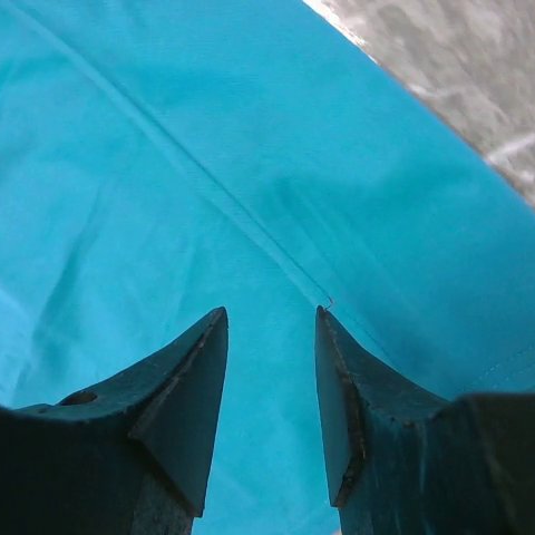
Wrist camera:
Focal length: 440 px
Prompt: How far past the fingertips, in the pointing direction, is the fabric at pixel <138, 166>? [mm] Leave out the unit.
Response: 101

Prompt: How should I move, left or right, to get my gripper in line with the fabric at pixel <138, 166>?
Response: left

